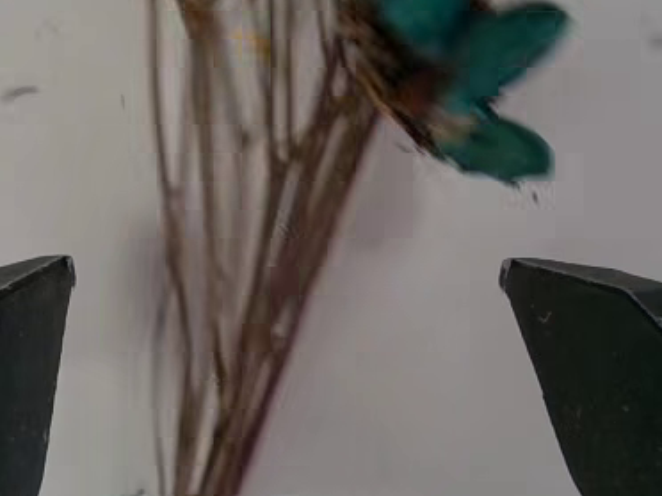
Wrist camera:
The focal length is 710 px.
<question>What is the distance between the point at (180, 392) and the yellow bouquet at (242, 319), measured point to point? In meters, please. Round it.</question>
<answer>0.02</answer>
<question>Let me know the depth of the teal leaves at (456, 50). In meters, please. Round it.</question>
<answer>0.12</answer>
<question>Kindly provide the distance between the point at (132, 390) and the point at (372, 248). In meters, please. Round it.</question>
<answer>0.05</answer>
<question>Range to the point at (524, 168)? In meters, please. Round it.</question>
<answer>0.12</answer>
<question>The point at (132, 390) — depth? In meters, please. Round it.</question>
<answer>0.13</answer>
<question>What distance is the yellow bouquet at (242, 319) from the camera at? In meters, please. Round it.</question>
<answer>0.13</answer>
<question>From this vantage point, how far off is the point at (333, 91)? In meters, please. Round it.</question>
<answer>0.14</answer>
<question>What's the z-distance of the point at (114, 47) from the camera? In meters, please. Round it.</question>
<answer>0.13</answer>
